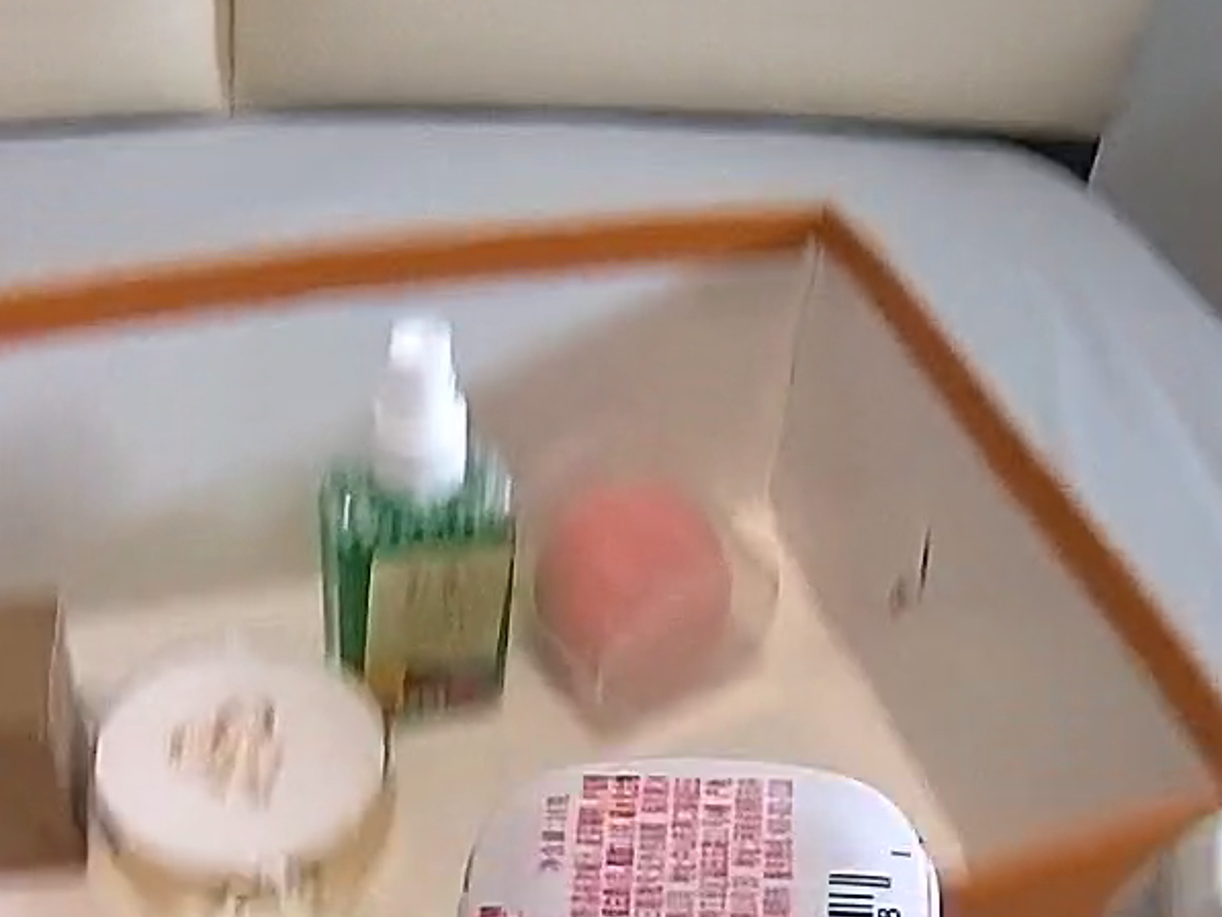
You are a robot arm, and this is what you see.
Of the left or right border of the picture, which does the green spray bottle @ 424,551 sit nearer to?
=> Left
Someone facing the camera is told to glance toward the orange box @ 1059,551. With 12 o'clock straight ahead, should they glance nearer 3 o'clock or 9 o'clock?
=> 9 o'clock
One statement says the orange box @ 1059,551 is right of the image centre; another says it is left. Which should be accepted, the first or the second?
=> The first
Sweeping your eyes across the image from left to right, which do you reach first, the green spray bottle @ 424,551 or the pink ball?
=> The green spray bottle
